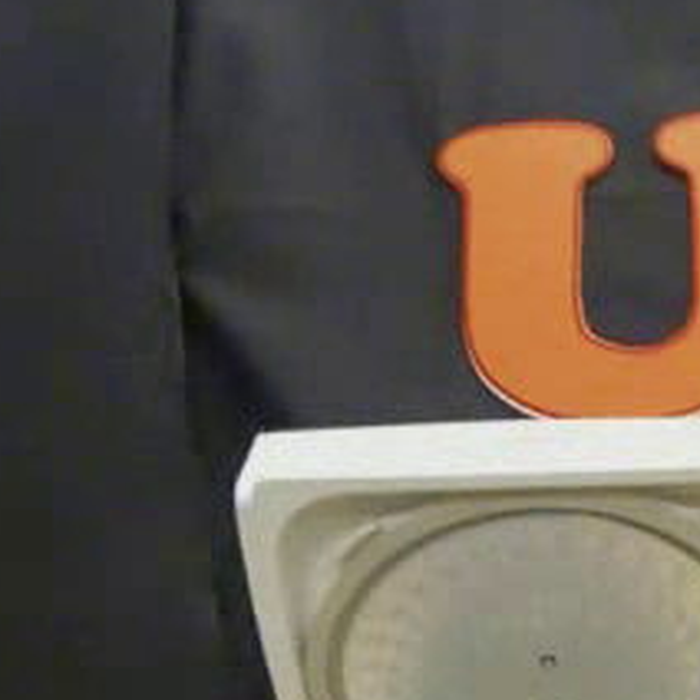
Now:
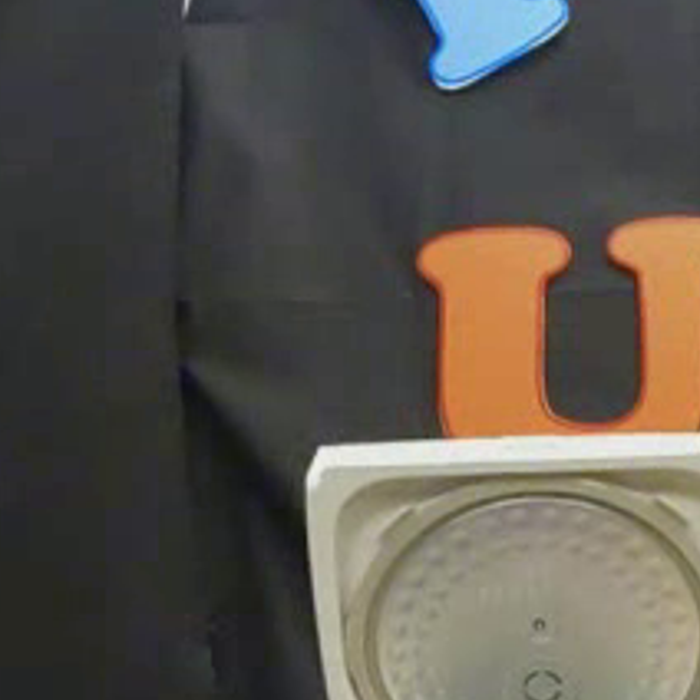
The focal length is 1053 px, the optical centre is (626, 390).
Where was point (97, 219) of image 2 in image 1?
[82, 130]
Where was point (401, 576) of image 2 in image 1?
[372, 601]
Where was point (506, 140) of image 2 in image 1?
[540, 24]
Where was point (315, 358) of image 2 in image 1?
[324, 270]
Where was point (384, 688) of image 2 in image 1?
out of view
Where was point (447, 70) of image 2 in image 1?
out of view
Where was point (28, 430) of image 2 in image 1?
[7, 369]
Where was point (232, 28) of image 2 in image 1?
out of view
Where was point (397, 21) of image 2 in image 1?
out of view
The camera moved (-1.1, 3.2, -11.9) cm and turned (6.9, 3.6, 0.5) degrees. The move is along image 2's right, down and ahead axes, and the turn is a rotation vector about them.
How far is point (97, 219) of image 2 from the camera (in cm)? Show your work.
Same point in image 1: (82, 130)
Lens distortion: too large to triangulate
Estimated depth ~ 90.5 cm
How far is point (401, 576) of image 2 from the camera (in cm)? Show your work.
Same point in image 1: (372, 601)
Lens distortion: too large to triangulate
Estimated depth ~ 49.9 cm
